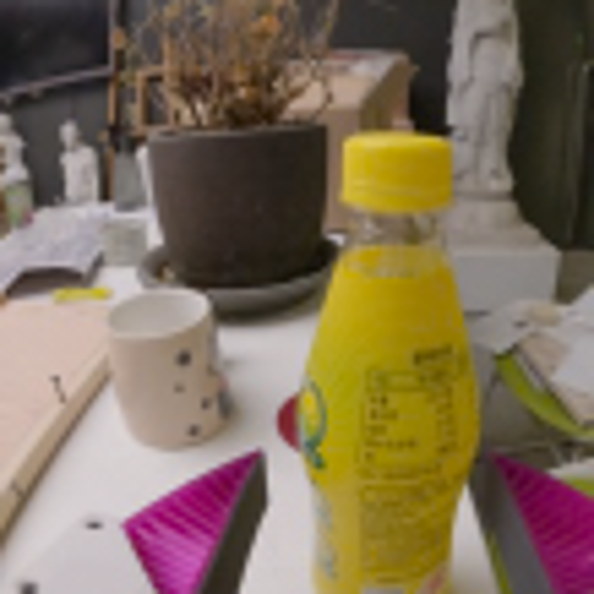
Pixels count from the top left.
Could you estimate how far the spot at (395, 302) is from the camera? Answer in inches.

5.1 inches

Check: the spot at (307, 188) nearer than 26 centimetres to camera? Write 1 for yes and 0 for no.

0

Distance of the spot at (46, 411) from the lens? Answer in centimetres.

37.8 centimetres

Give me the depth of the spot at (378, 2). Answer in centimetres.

224.1 centimetres

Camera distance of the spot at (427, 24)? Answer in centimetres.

231.6 centimetres

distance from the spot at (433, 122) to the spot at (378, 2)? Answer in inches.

30.6 inches

